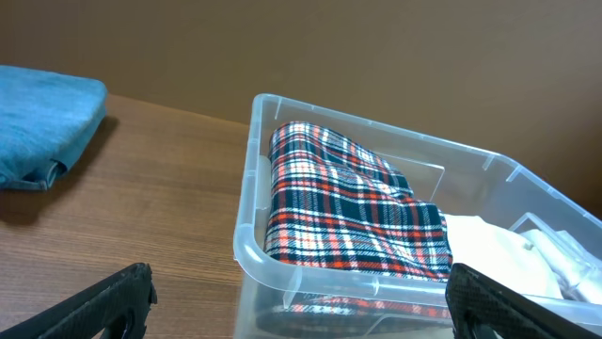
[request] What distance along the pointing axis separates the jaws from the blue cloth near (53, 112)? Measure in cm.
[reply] Measured along the approach axis, the fingertips are short of the blue cloth near (53, 112) by 28.7 cm.
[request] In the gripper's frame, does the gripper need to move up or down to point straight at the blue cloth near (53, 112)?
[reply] In the gripper frame, pointing straight at the blue cloth near (53, 112) requires the gripper to move down.
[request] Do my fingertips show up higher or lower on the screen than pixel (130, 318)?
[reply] The fingertips are higher in the picture.
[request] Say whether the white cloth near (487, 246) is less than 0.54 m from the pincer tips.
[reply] yes
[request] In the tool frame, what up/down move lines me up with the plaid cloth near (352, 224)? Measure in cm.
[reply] The up/down offset of the plaid cloth near (352, 224) from the tool axis, in the tool frame, is 7.6 cm down.
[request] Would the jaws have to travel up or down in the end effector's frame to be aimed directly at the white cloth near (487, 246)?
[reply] For pointing at the white cloth near (487, 246), the required vertical shift in the gripper frame is down.
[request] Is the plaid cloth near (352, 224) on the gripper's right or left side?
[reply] In the photo, the plaid cloth near (352, 224) is found to the right of the gripper.
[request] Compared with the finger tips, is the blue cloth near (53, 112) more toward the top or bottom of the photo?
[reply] The blue cloth near (53, 112) is nearer the top of the photo than the finger tips.
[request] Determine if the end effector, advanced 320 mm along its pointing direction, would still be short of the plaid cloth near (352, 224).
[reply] no
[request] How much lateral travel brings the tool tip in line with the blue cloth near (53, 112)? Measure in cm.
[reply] The side offset from the fingertips to the blue cloth near (53, 112) works out to 30.2 cm left.
